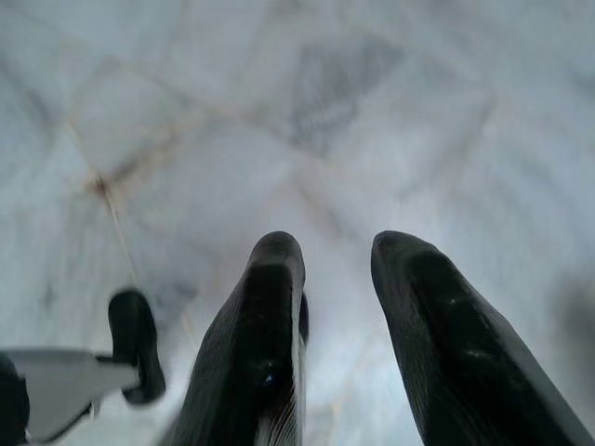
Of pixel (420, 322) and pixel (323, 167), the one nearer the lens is pixel (420, 322).
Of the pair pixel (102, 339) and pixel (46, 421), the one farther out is pixel (102, 339).
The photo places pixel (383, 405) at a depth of 0.624 meters.
